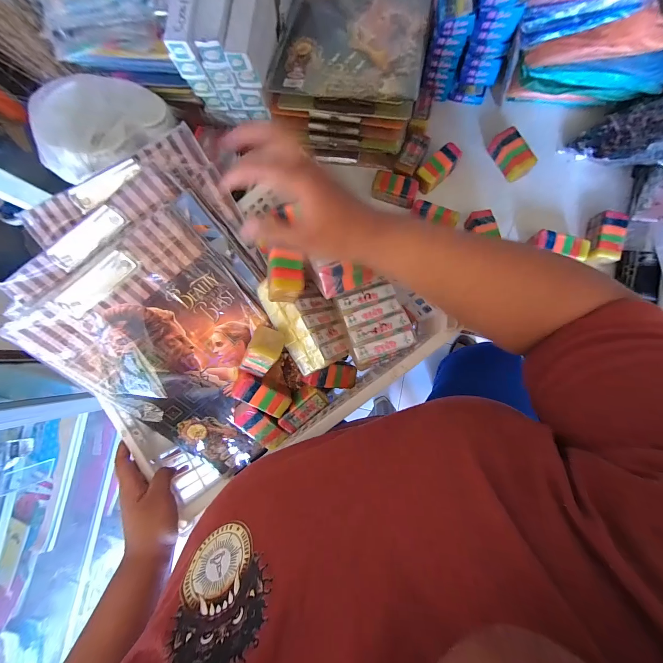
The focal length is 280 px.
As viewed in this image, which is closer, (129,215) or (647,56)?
(129,215)

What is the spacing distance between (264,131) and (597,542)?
0.322 meters

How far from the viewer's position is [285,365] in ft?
1.403

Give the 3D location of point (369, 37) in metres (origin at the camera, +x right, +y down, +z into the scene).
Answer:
(0.063, -0.490, 0.470)

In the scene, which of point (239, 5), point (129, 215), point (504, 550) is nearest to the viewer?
point (504, 550)

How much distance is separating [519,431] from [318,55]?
2.034 feet

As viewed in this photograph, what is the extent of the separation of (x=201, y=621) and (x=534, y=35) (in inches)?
31.15

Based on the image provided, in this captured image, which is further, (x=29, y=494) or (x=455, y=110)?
(x=29, y=494)

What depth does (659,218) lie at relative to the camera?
16.46 inches

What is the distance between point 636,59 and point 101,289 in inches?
32.75

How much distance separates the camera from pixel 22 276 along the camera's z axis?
1.075 ft

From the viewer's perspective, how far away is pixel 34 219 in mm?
352

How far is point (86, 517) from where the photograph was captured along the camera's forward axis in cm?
83.6

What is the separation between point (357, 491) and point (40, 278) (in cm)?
42.7

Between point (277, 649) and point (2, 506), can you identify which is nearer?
point (277, 649)

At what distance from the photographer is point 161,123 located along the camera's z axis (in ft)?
1.563

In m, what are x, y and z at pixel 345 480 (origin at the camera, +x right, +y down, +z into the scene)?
(0.011, 0.113, 0.214)

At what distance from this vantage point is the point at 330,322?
1.242 feet

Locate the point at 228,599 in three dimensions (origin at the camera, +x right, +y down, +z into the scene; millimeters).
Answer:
(-64, 166, 175)

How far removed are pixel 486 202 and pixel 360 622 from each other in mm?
607

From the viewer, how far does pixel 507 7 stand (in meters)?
0.423

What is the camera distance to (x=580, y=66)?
1.472 feet

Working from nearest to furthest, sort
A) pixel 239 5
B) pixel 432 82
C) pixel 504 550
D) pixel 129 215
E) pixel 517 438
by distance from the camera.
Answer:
pixel 504 550 < pixel 517 438 < pixel 129 215 < pixel 239 5 < pixel 432 82
